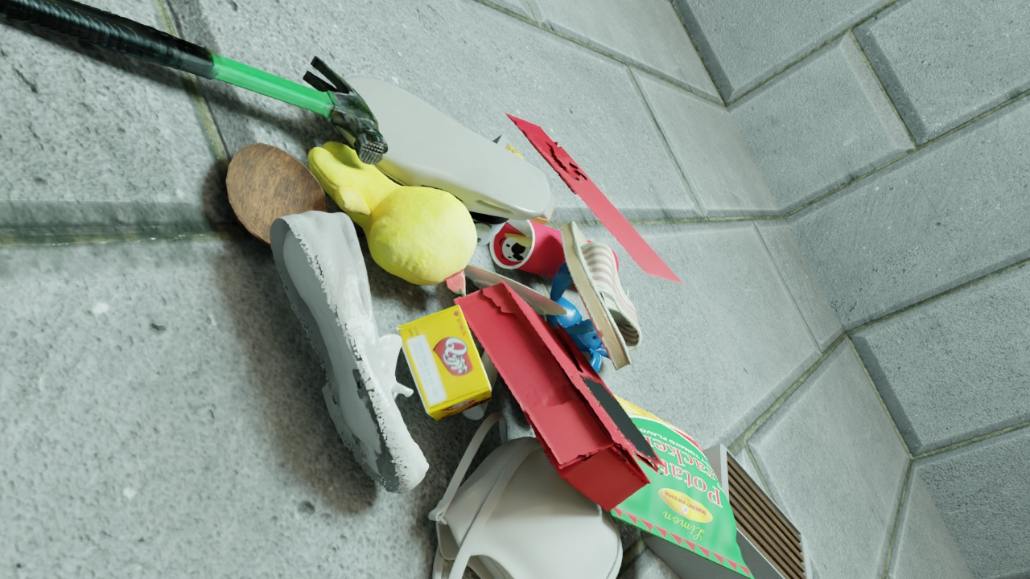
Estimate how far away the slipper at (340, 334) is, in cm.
61.7
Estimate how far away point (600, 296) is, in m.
0.813
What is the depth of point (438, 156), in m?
0.803
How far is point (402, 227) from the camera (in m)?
0.710
